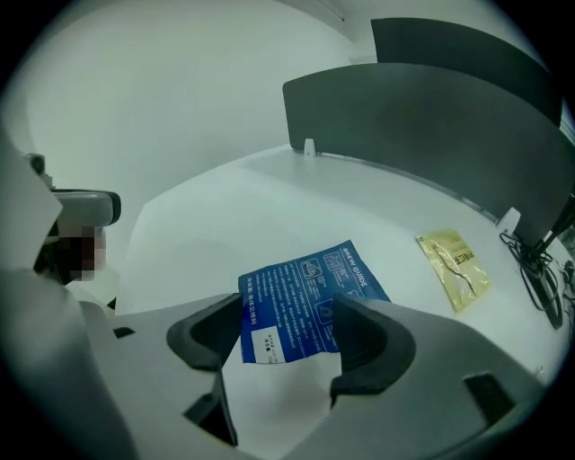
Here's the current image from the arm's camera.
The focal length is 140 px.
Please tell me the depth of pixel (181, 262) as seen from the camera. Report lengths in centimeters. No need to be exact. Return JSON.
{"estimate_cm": 16}
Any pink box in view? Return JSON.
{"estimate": false}
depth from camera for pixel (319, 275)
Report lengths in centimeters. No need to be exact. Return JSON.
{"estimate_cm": 12}
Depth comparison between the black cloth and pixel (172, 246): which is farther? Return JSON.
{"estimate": null}
